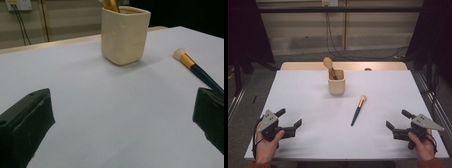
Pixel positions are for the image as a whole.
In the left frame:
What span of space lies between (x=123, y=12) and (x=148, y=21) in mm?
75

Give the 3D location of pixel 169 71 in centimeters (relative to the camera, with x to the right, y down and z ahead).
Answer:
(12.7, -2.7, 33.7)

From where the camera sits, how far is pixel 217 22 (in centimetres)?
89.0

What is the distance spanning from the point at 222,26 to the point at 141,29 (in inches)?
32.75

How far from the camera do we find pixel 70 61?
34.3 centimetres

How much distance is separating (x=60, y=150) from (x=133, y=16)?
0.249 metres

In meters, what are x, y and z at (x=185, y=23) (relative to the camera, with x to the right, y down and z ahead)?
(0.513, -0.421, 1.063)

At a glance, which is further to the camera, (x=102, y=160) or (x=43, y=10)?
(x=43, y=10)

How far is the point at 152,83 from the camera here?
0.963ft

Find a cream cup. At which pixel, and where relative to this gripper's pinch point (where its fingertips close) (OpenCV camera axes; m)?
(125, 33), offset (0.018, -0.104, 0.179)

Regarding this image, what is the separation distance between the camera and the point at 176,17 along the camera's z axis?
1.119 meters

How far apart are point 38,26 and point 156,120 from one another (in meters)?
1.420

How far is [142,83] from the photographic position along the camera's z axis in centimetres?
29.4

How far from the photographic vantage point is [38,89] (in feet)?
0.846

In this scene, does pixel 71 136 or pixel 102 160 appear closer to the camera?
pixel 102 160

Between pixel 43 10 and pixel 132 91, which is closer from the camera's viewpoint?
pixel 132 91

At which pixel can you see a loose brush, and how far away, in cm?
[195, 69], 32.6 cm

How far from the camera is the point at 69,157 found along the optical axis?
0.166 meters

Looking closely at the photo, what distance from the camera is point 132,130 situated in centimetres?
20.1
